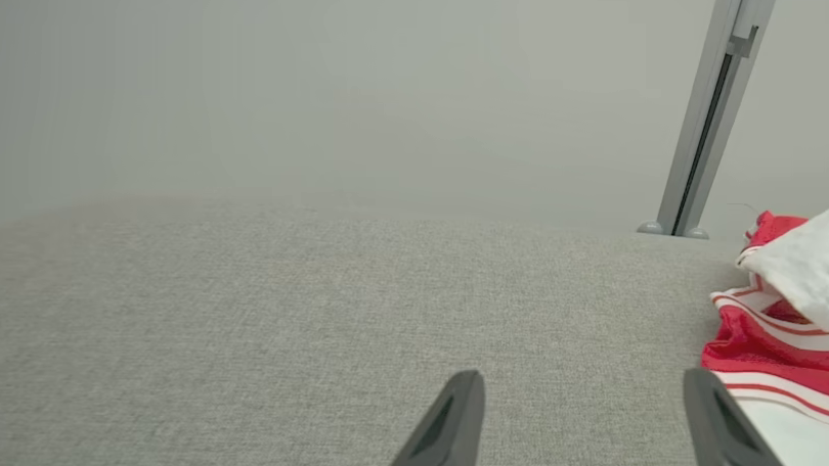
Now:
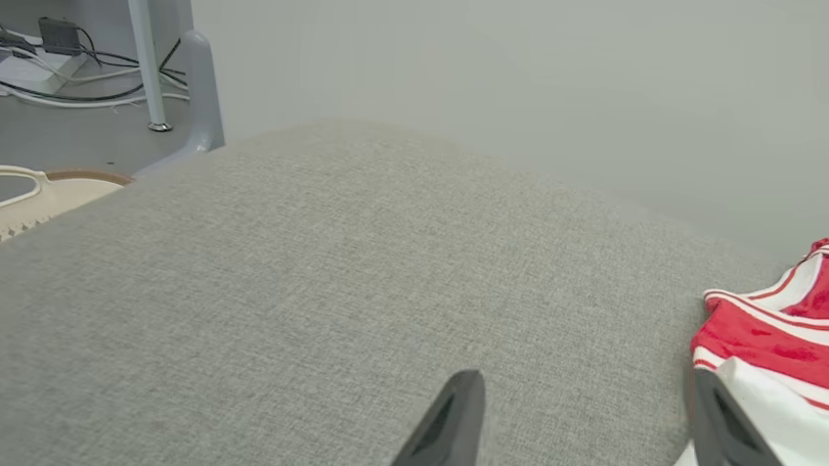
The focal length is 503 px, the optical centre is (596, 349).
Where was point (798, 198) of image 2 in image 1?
[601, 158]
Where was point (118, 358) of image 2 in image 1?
out of view
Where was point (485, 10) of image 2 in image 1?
[212, 37]
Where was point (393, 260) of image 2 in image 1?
[64, 346]
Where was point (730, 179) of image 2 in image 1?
[530, 155]
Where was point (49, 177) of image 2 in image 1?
out of view
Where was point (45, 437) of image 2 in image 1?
out of view
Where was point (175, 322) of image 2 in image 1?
out of view
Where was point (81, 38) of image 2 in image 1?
out of view
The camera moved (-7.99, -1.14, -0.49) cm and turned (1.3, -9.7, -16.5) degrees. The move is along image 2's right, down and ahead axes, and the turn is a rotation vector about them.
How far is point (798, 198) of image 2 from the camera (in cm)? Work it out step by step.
Match in image 1: (601, 158)
Lens distortion: small
Corrected for the turn = (601, 158) rotated by (-1.3, 9.7, 16.5) degrees = (739, 188)
Disparity in x = 739 − 798 = -59 px
Pixels from centre = 739 − 596 = 143 px
Depth = (focal length × move right − pixels from centre × move ahead) ÷ disparity = (503 × (-7.99) − 143 × (-0.49)) ÷ (-59) = (-4018.97 − (-70.07)) ÷ (-59) = -3948.9 ÷ (-59) = 66.9 cm
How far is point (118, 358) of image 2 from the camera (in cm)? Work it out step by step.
Match in image 1: out of view, so can't triangulate
Depth ≈ 16.3 cm
